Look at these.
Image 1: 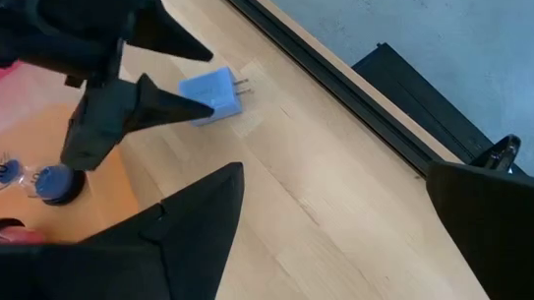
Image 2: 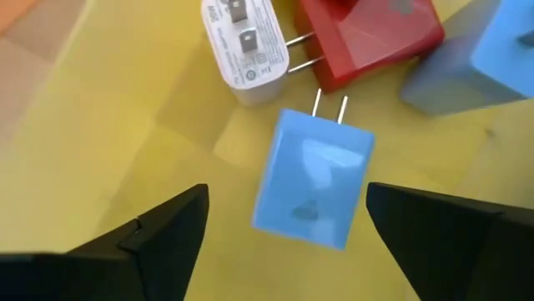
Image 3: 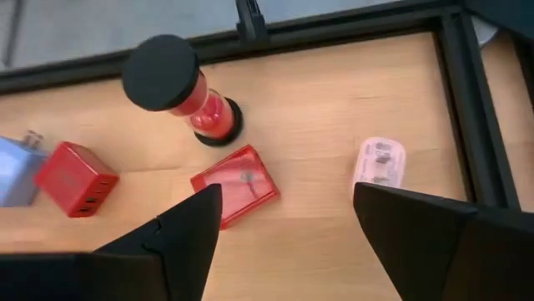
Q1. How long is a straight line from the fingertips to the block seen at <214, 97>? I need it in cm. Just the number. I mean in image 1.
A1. 24.1

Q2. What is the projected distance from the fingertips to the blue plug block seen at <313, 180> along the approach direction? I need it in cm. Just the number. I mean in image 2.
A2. 1.1

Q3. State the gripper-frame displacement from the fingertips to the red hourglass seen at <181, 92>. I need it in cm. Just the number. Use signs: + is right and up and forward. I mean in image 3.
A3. -5.5, 3.3, 5.1

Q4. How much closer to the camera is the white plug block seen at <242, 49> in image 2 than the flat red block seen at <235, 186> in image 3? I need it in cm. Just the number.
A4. 9.9

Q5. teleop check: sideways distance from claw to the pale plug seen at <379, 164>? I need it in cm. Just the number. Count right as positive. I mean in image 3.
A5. 6.3

